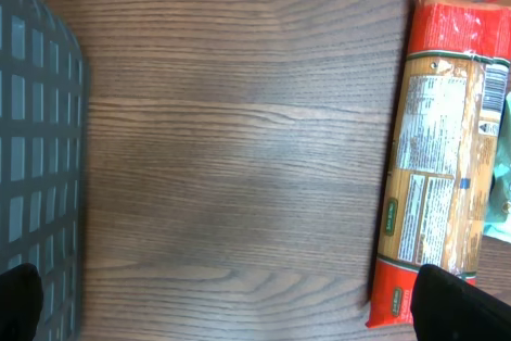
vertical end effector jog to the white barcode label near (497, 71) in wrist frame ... Up: 11 mm.
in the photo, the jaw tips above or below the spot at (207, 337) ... Above.
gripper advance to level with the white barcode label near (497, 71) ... 220 mm.
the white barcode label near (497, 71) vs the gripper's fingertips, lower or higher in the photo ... Higher.
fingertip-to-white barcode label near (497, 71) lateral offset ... Right: 229 mm.
